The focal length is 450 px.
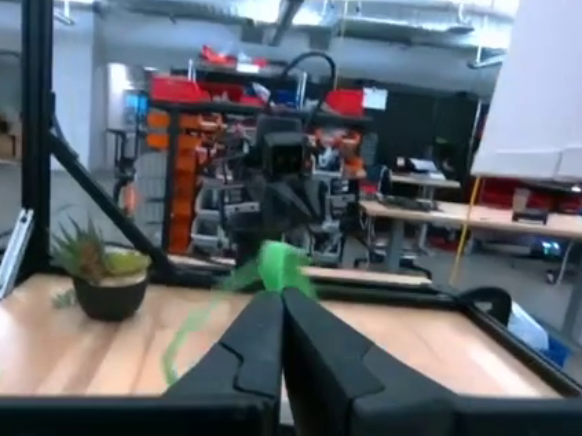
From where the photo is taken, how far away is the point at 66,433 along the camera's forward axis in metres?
0.032

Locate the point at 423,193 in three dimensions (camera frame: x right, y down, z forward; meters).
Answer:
(1.083, -0.204, 3.903)

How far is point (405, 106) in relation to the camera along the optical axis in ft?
13.092

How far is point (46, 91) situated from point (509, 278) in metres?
3.913

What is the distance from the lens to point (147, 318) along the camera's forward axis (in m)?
0.585

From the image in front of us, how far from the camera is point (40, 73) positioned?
62.6 cm

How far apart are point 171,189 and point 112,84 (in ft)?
8.955

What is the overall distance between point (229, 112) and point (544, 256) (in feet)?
10.627

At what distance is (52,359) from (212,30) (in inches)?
185.77

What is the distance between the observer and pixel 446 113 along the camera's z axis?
13.393 ft

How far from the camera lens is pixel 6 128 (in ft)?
14.548

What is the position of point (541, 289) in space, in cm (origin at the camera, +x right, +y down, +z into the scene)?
(190.0, 55.5, 366.0)

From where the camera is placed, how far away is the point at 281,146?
0.549 m

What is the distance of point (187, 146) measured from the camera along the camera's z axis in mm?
2481

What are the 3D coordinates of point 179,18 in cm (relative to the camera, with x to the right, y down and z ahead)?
(-118.0, -208.9, 458.1)

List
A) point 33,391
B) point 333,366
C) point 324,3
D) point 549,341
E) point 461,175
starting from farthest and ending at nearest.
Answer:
1. point 324,3
2. point 461,175
3. point 549,341
4. point 33,391
5. point 333,366

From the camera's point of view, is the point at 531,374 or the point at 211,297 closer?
the point at 531,374

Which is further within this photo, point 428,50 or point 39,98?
point 428,50

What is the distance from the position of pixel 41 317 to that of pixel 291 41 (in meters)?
4.677

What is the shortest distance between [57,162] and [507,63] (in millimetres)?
627

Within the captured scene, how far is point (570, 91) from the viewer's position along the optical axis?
0.260 m

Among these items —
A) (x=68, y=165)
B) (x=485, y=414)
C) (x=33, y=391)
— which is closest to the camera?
(x=485, y=414)

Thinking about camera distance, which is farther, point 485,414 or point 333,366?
point 333,366
